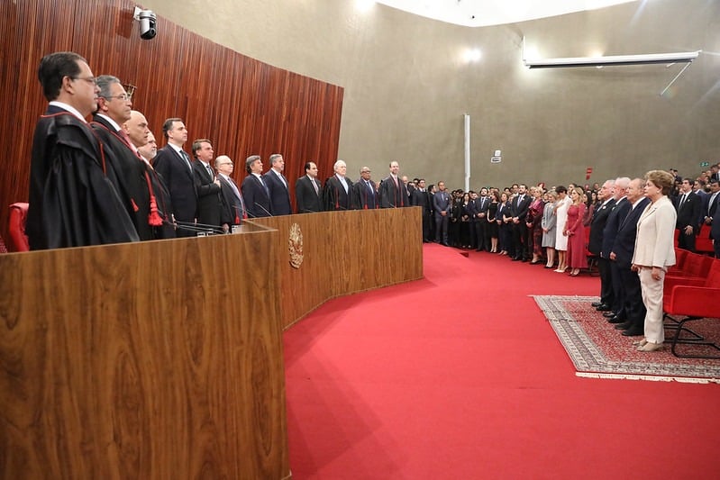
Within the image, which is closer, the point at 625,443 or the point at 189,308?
the point at 189,308

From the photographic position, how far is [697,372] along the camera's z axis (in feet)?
10.3

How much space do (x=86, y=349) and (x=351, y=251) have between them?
434 cm

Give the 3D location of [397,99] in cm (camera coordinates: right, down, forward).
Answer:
(86, -321, 1174)

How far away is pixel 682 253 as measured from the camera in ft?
14.4

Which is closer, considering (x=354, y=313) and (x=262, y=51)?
(x=354, y=313)

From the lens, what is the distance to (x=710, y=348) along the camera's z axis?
3621 mm

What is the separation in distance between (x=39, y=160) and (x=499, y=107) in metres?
12.8

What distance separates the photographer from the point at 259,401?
6.01 ft

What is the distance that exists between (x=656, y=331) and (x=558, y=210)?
4.25 metres

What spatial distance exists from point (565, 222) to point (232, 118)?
16.3 feet

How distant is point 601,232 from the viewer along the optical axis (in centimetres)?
513

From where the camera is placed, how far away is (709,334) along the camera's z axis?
401cm

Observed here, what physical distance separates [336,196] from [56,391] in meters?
5.82

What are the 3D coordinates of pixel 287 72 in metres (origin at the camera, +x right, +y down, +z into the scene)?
(-1.14, -2.61, 8.00)

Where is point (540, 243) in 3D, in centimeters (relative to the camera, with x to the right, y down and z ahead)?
(297, 6, 848)

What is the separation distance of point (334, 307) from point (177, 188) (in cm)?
214

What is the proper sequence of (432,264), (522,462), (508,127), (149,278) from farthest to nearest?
(508,127), (432,264), (522,462), (149,278)

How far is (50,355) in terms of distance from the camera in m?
1.34

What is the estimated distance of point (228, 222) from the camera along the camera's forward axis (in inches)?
158

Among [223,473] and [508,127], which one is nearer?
[223,473]

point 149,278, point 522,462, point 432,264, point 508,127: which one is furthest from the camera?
point 508,127

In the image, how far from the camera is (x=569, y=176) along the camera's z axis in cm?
1299
